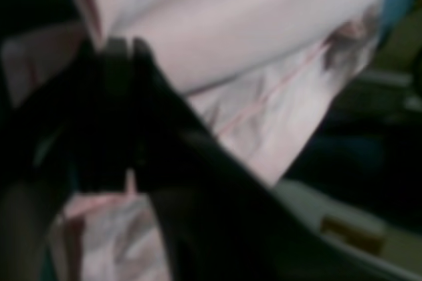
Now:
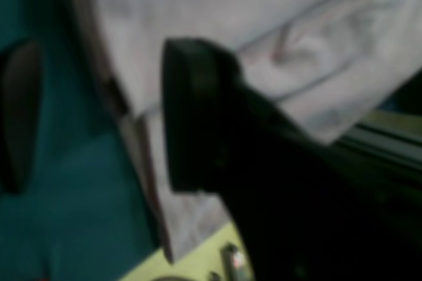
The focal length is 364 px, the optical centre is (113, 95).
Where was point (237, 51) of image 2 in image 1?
hidden
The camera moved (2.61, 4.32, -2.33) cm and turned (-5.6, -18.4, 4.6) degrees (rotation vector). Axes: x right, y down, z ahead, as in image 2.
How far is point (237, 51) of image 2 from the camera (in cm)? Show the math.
Match in image 1: hidden, so can't triangulate
Depth by eye ≈ 24.1 cm
